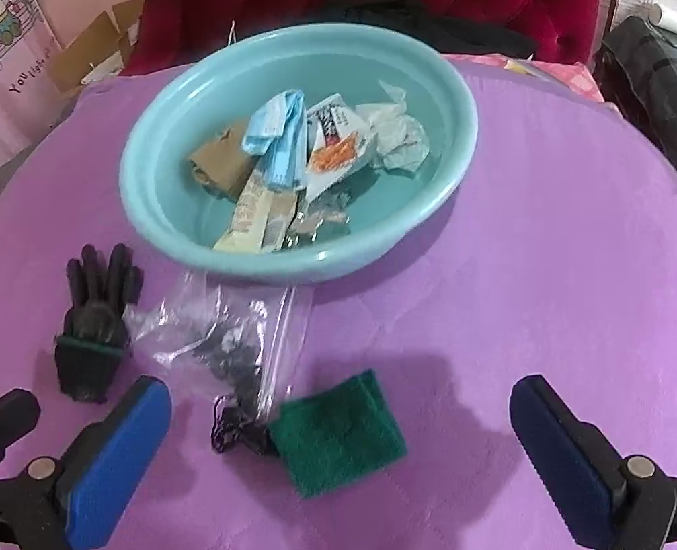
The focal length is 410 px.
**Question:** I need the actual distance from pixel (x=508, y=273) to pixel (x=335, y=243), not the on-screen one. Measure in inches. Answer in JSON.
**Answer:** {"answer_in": 6.0}

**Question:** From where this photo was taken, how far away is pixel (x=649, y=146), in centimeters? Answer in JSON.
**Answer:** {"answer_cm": 33.2}

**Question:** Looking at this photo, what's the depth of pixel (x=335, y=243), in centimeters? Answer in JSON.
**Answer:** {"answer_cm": 21.8}

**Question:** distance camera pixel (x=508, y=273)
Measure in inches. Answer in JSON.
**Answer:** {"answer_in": 11.6}

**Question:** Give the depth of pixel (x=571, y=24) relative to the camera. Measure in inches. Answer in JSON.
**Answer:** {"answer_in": 30.7}

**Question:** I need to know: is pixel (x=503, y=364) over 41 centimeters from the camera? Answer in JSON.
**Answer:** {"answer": false}

